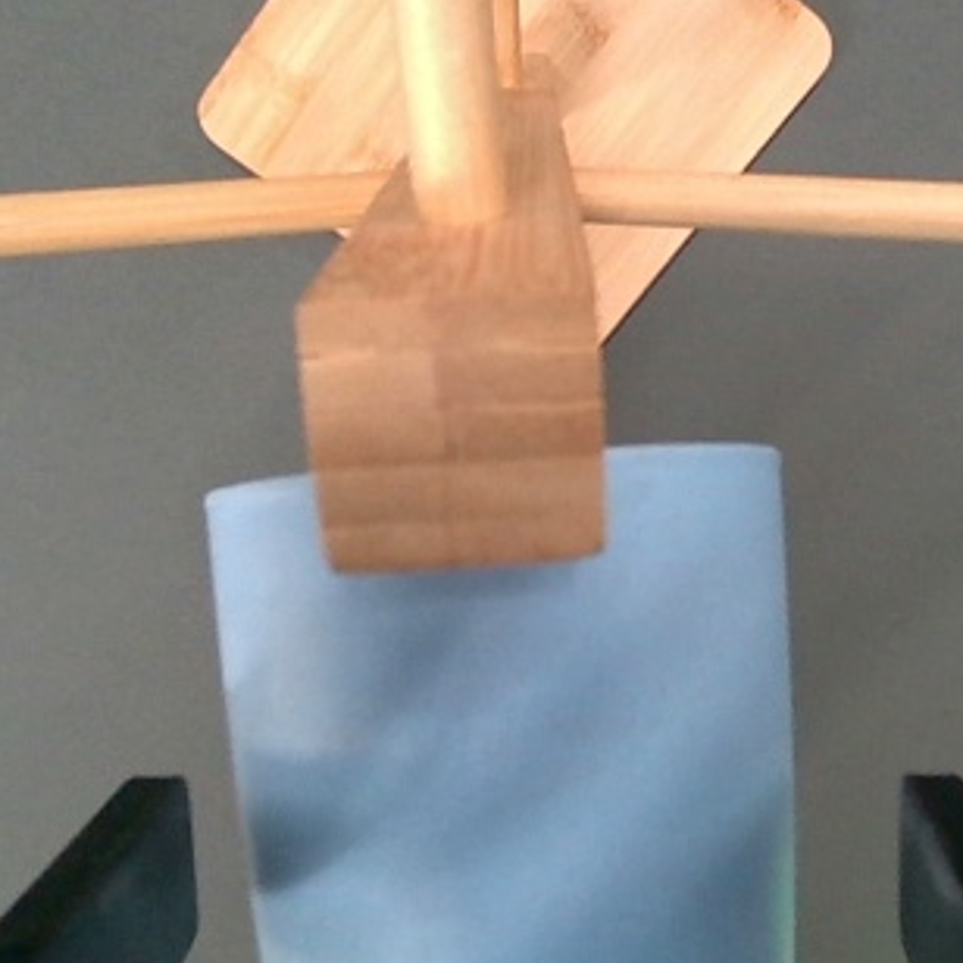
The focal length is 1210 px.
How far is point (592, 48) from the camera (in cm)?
41.6
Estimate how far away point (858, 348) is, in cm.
46.3
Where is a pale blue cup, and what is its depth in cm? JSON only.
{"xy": [520, 808], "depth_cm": 13.5}
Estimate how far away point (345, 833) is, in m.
0.14
